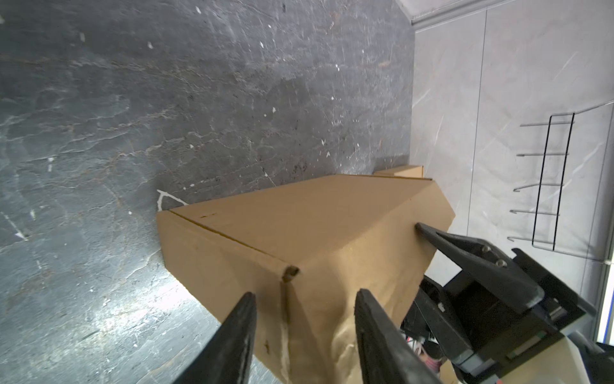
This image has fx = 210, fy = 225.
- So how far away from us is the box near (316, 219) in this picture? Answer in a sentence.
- The camera sees the box near (316, 219) at a depth of 14.5 cm.
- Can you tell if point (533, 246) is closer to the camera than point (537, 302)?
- Nope.
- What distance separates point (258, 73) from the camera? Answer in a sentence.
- From the viewpoint of this photo, point (258, 73) is 25.3 cm away.
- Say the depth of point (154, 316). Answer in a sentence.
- In camera coordinates, point (154, 316) has a depth of 19.1 cm.
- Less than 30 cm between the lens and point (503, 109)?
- Nope.
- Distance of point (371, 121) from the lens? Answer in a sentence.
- The depth of point (371, 121) is 49.5 cm.
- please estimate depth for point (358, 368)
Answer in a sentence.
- Point (358, 368) sits 9.3 cm from the camera.
